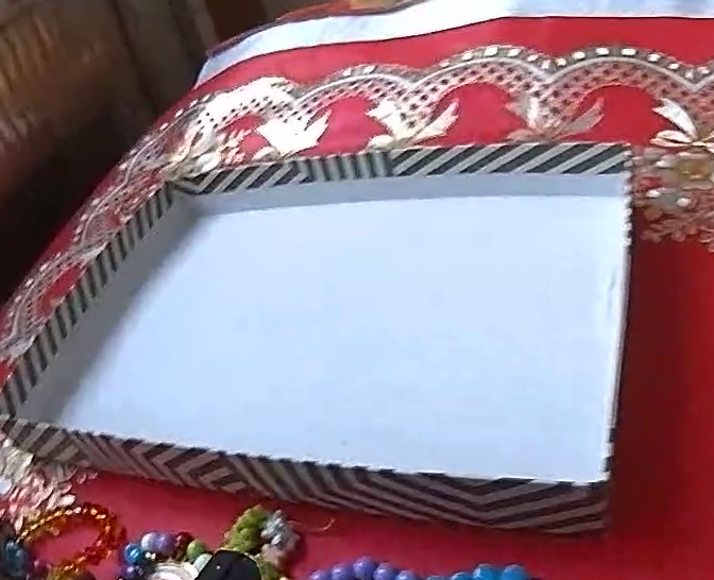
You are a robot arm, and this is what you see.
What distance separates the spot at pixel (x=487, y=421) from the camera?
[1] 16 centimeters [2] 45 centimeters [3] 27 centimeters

[3]

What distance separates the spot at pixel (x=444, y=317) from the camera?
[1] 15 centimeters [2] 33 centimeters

[2]

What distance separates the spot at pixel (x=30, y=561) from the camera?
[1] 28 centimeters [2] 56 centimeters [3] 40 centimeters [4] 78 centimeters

[1]

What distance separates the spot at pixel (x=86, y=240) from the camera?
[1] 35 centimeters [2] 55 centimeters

[2]

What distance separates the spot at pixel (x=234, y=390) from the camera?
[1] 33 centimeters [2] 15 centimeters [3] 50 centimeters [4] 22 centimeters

[1]

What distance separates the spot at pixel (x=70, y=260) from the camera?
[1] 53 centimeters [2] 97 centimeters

[1]

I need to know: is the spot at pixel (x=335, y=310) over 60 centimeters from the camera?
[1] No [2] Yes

[1]

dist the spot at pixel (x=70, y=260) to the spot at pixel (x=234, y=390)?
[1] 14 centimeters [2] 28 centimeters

[2]

